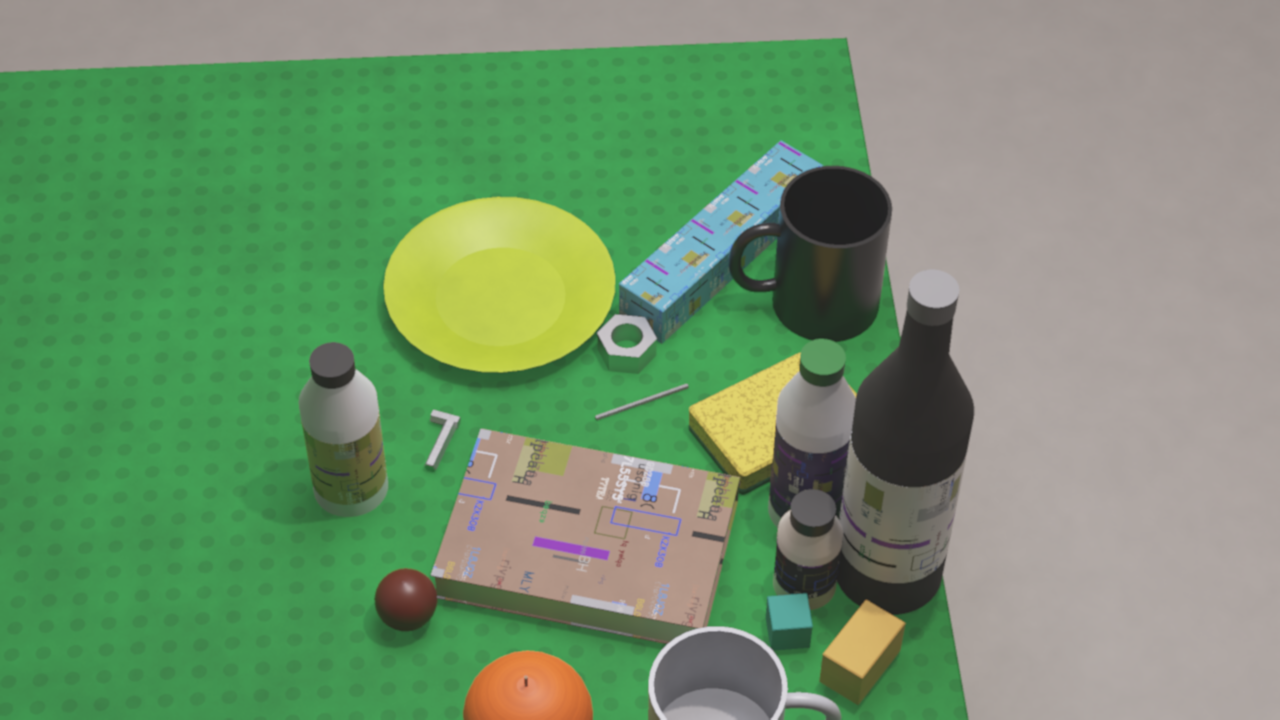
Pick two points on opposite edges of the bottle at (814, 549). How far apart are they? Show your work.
Physical size ≈ 4.3 cm
Opposite edges: (776, 545), (840, 552)
Size in pixels = √((840 − 776)² + (552 − 545)²) = 64 px
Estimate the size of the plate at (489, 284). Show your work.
Physical size ≈ 17.4 cm
Opposite edges: (384, 284), (614, 284)
Size in pixels = 614 − 384 = 230 px
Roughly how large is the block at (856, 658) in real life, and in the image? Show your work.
Physical size ≈ 6.3 cm
Opposite edges: (833, 689), (890, 614)
Size in pixels = √((890 − 833)² + (689 − 614)²) = 94 px
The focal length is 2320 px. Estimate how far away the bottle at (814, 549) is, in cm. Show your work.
Depth = focal length × physical size ÷ size in pixels = 2320 × 4.3 ÷ 64 = 155.9 cm
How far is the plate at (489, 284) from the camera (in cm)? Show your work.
Depth = focal length × physical size ÷ size in pixels = 2320 × 17.4 ÷ 230 = 175.5 cm
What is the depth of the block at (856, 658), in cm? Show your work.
Depth = focal length × physical size ÷ size in pixels = 2320 × 6.3 ÷ 94 = 155.5 cm
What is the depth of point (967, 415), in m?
1.46
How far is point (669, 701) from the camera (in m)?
1.54
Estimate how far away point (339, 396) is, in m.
1.55
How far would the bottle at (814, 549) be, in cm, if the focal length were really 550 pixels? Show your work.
Depth = focal length × physical size ÷ size in pixels = 550 × 4.3 ÷ 64 = 37.0 cm
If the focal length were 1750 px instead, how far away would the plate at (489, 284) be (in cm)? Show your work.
Depth = focal length × physical size ÷ size in pixels = 1750 × 17.4 ÷ 230 = 132.4 cm
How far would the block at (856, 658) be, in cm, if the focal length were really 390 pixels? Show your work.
Depth = focal length × physical size ÷ size in pixels = 390 × 6.3 ÷ 94 = 26.1 cm
